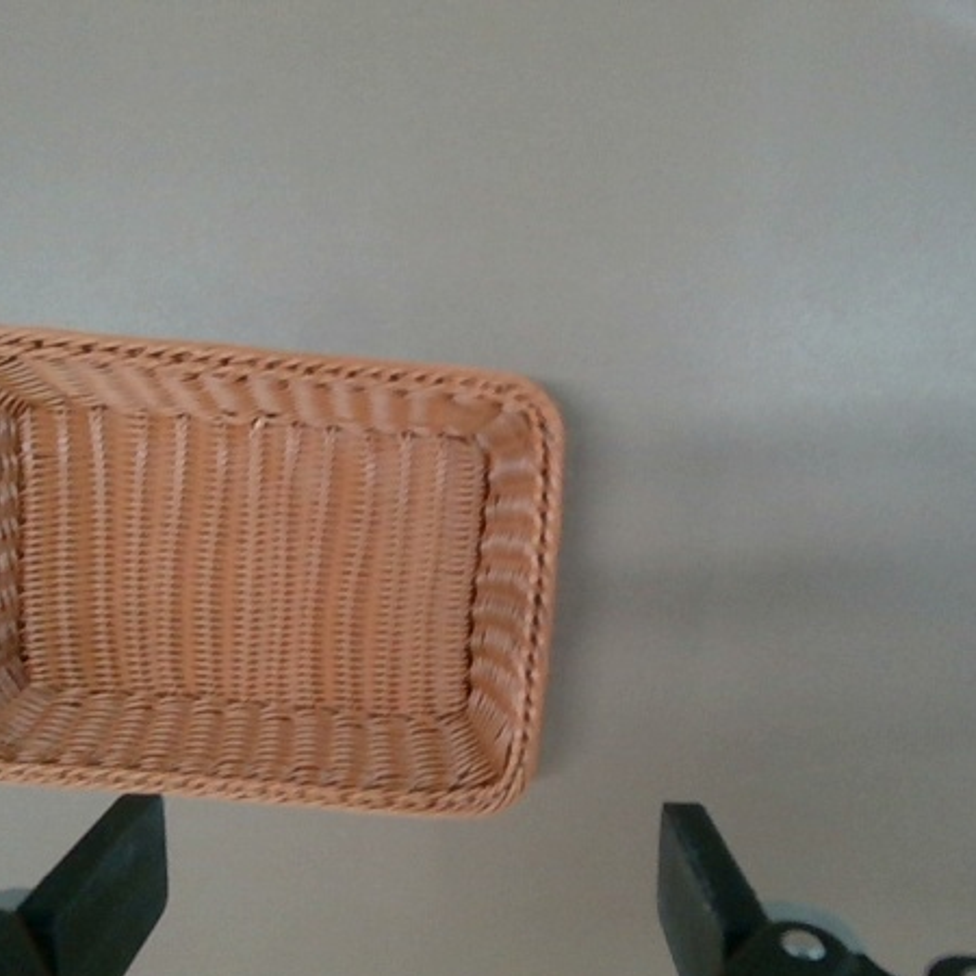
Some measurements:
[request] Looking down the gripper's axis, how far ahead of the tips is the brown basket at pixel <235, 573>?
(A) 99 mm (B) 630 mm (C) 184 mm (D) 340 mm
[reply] D
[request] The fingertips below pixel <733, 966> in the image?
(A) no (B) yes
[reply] A
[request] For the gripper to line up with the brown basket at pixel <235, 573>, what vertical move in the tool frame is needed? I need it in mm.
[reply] Up: 6 mm
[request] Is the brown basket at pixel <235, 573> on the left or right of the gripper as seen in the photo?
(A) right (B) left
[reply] B
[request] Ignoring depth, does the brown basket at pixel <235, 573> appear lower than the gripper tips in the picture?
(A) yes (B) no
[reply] B
